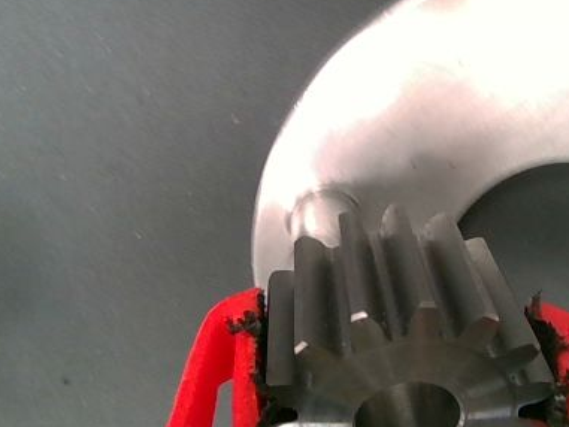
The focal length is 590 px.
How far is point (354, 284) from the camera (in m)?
0.079
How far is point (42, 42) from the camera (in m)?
0.122
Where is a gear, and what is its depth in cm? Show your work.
Position in the image: (405, 362)
Edge pixels: (267, 362), (539, 354)
Span in pixels = √((539 - 267)² + (362 - 354)²) = 272 px
True span ≈ 3.6 cm
Depth = focal length × true span / span in pixels = 590 × 3.6 / 272 = 7.8 cm
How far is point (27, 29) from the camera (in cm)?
12.0
